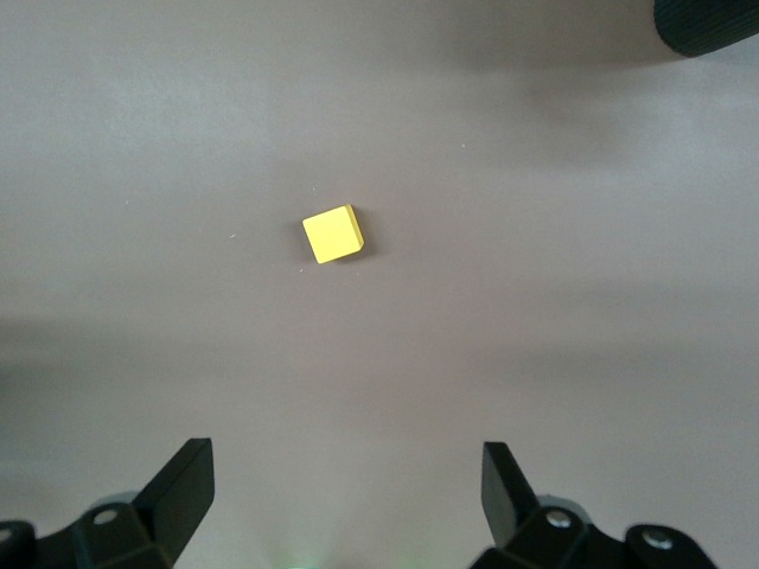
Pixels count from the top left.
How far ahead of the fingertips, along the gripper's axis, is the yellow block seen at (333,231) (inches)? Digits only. 12.8
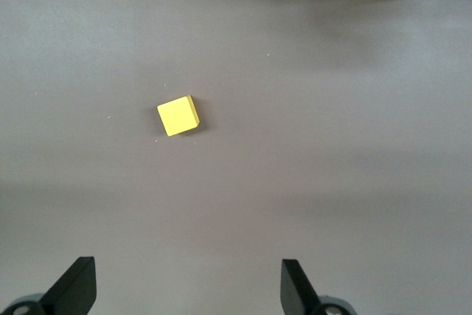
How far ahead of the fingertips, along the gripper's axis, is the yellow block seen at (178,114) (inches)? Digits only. 12.8
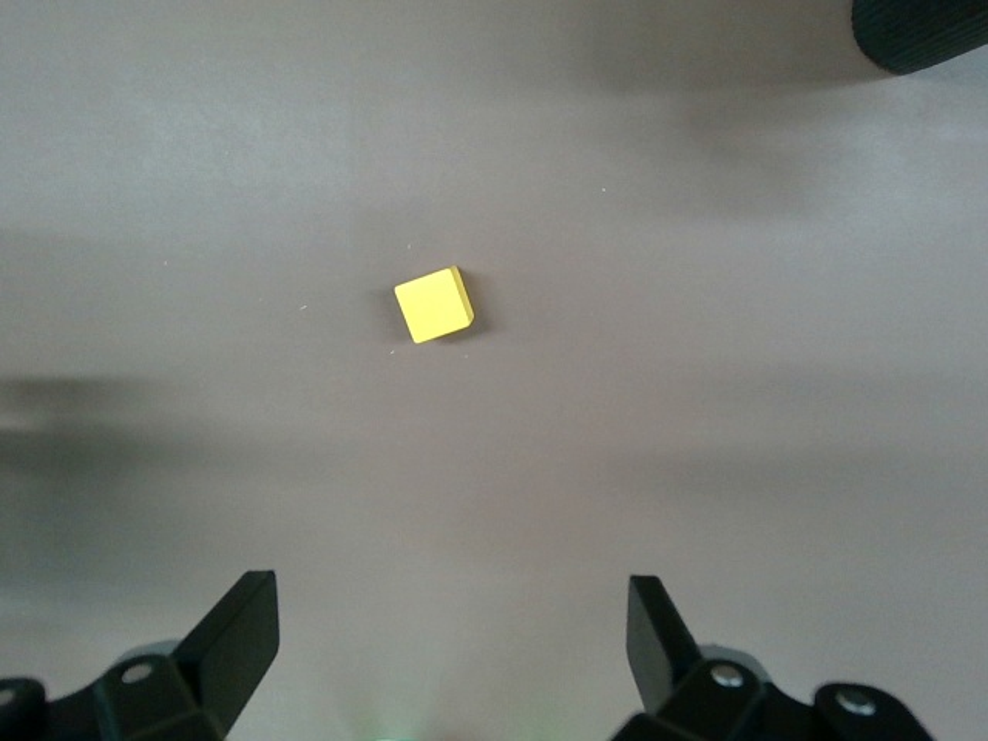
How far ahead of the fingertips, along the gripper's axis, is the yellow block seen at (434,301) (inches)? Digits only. 12.8
